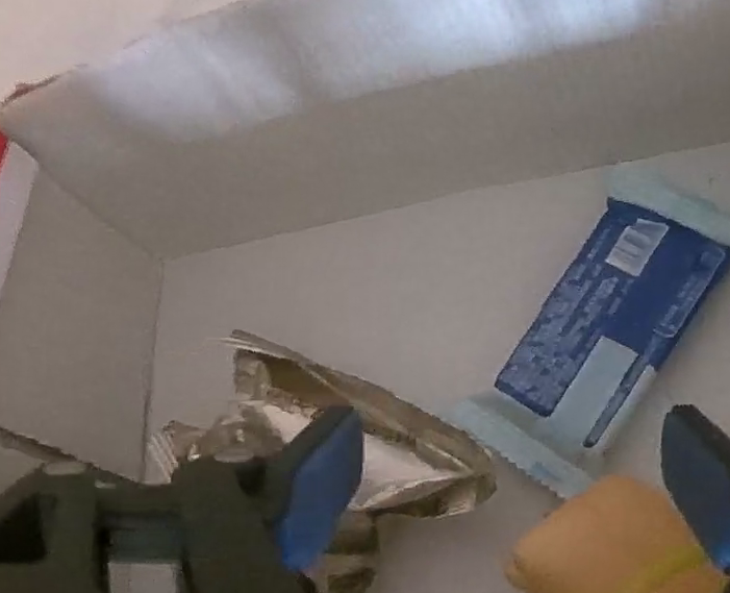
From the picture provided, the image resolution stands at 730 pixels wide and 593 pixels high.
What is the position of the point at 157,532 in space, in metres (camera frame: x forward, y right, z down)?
(0.087, -0.025, 0.028)

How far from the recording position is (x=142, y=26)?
435mm

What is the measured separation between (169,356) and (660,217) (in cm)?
19.8

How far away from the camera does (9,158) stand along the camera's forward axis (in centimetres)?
25.5

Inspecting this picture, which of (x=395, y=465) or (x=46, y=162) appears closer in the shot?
(x=395, y=465)

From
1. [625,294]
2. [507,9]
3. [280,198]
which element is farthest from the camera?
[280,198]

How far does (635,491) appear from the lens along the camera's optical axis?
0.173 meters

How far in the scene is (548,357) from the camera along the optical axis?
22.4 cm

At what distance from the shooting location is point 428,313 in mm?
266

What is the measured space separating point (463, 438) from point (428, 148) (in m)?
0.099

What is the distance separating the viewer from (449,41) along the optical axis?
0.691 feet

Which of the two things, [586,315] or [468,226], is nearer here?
[586,315]

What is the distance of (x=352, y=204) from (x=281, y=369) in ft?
0.272

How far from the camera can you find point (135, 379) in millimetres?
304

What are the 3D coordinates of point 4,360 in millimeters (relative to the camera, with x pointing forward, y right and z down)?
(243, -123, 23)

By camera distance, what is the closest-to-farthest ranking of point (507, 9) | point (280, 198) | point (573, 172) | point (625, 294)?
point (507, 9) → point (625, 294) → point (573, 172) → point (280, 198)

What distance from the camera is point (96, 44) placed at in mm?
452

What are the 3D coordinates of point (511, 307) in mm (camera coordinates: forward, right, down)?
(253, 48, 4)

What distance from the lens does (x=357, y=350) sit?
27.3cm

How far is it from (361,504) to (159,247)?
6.18 inches

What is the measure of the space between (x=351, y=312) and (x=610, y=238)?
0.319 ft

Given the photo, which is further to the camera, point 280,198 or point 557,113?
point 280,198

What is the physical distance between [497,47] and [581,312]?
82mm
